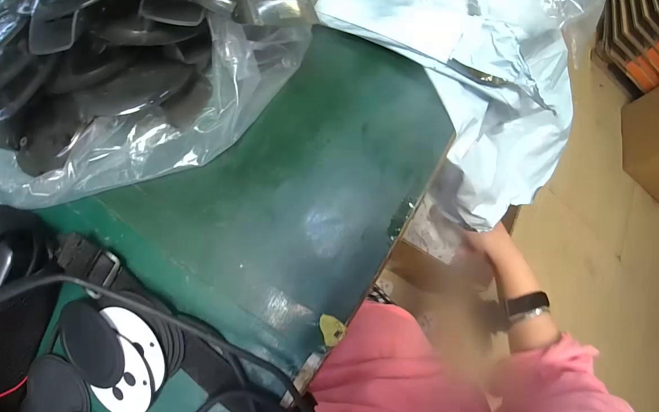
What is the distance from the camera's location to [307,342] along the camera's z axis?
19.6 cm

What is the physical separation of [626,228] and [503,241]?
1214 millimetres

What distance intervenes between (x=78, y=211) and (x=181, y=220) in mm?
85

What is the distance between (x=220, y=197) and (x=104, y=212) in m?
0.086

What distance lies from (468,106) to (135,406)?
1.015 ft

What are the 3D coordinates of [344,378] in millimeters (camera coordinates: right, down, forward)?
(17, 178, 328)

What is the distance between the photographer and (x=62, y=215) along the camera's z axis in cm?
19.7

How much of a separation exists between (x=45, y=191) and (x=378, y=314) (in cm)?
35.1

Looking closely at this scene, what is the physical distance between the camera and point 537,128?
30.4 centimetres

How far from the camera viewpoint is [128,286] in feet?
0.612

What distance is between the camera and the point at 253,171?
0.218m

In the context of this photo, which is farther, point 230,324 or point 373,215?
point 373,215

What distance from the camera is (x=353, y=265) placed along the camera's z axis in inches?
8.18

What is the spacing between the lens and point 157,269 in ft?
0.648

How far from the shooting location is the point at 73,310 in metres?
0.171

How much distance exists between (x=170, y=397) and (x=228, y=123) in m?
0.177

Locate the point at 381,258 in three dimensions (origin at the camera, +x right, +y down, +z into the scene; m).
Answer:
(0.032, 0.032, 0.211)

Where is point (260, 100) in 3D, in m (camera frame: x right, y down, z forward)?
(-0.045, -0.070, 0.220)

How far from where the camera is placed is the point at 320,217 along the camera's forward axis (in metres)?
0.213
